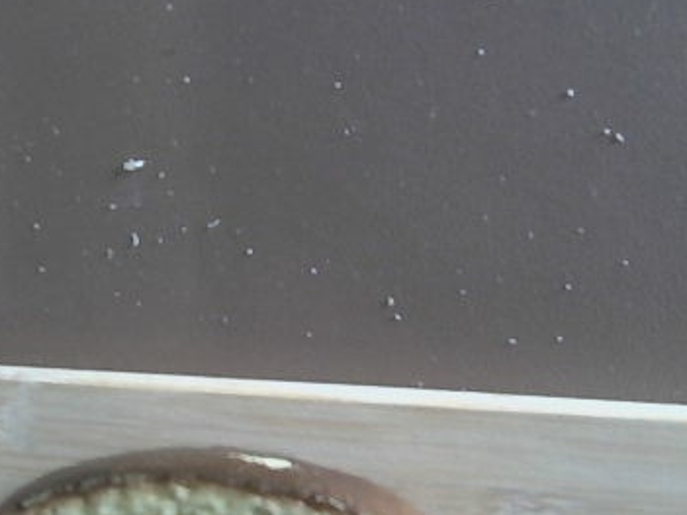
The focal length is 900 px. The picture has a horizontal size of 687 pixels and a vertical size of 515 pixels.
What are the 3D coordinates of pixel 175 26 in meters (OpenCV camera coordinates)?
(-0.038, -0.052, 0.204)

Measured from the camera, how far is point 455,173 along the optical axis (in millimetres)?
197

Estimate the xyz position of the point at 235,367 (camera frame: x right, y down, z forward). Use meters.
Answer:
(-0.024, 0.024, 0.200)

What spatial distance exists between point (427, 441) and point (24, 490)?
8.1 centimetres

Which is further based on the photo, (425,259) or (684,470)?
(425,259)

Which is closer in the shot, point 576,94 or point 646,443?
point 646,443

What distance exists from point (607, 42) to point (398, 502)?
0.343 feet

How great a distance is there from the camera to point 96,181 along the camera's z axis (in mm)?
205

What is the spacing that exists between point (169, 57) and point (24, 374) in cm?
7.7

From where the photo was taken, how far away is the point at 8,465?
18.6 cm

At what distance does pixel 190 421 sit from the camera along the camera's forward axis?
7.22 inches

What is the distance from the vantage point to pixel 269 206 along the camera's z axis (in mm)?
201

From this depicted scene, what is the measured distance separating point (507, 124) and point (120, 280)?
9.2 centimetres

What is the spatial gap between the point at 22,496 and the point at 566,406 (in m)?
0.108

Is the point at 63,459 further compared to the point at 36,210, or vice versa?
the point at 36,210

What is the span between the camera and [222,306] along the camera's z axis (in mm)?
201

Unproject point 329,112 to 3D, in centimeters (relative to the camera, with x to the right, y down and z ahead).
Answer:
(-0.3, -3.2, 20.0)

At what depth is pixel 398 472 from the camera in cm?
17.9

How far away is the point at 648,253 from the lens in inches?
7.59

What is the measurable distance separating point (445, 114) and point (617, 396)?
2.76 inches

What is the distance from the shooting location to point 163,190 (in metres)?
0.203
